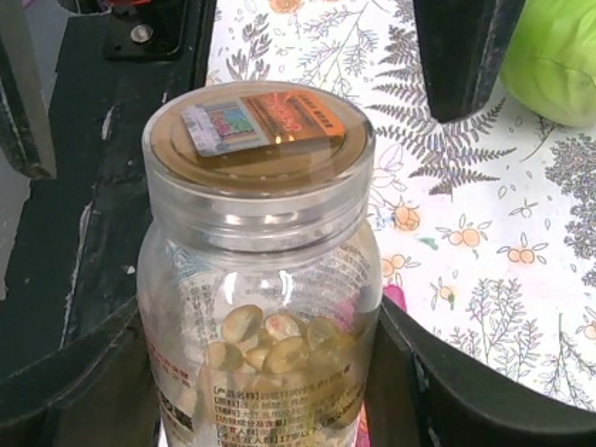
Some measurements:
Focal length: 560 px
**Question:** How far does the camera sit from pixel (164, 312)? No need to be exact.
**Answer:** The distance from the camera to pixel (164, 312) is 10 cm.

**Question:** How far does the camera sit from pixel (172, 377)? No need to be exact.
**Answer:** The distance from the camera to pixel (172, 377) is 11 cm.

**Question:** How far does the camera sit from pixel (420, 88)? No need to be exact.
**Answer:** The distance from the camera to pixel (420, 88) is 43 cm.

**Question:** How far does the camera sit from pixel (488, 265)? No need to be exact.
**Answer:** The distance from the camera to pixel (488, 265) is 37 cm.

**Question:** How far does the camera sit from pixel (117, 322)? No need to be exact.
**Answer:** The distance from the camera to pixel (117, 322) is 11 cm.

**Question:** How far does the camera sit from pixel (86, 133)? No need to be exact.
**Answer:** The distance from the camera to pixel (86, 133) is 44 cm.

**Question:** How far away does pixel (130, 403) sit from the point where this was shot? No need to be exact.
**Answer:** The distance between the lens and pixel (130, 403) is 10 cm.

